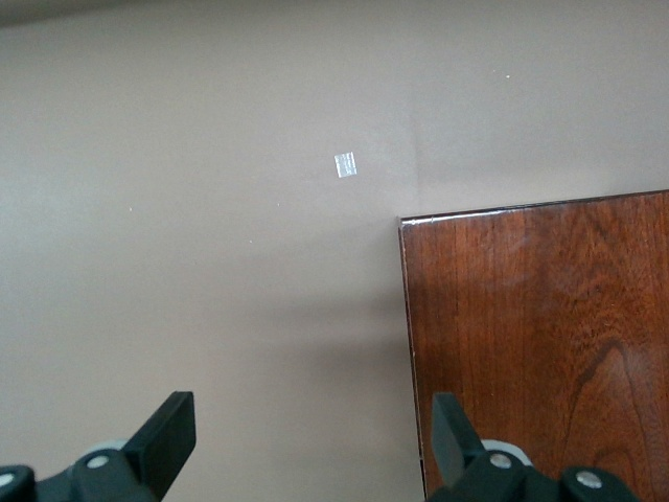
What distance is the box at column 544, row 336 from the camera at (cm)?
32.4
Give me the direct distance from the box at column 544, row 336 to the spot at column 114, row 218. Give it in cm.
55.9
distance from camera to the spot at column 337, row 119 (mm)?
527
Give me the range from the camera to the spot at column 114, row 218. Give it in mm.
575
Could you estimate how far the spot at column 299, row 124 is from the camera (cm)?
53.3
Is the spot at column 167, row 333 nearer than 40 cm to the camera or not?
No.
